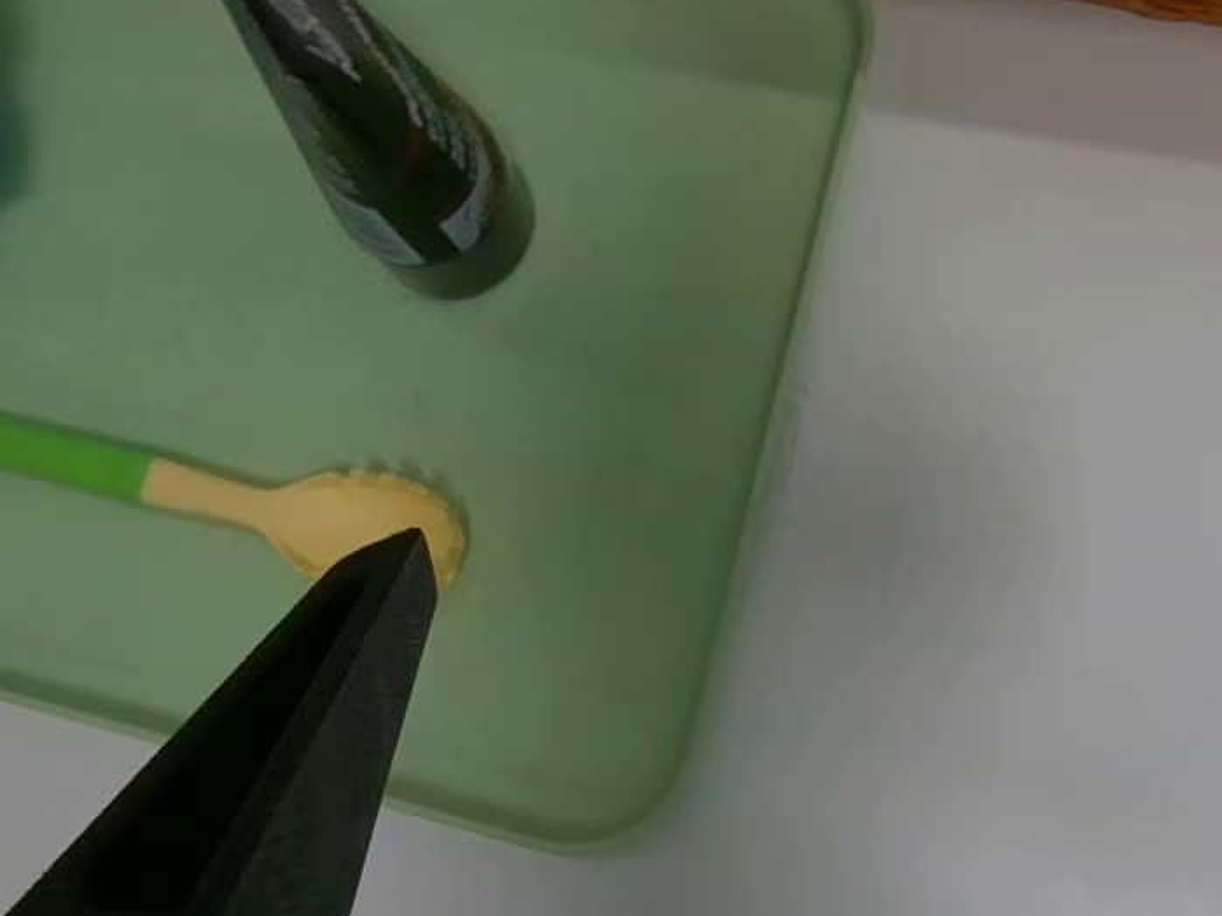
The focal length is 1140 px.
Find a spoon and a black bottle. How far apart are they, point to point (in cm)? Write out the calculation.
Spoon: pixel (324, 516), depth ≈ 32.3 cm
Black bottle: pixel (425, 189), depth ≈ 27.6 cm
Gap in the image plane ≈ 8.7 cm
Depth gap = 32.3 - 27.6 = 4.7 cm
Total distance = √(gap in the image plane² + depth gap²) = √(8.7² + 4.7²) = 9.9 cm
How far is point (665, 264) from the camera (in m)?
0.332
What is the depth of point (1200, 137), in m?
0.321
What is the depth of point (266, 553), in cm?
33.5
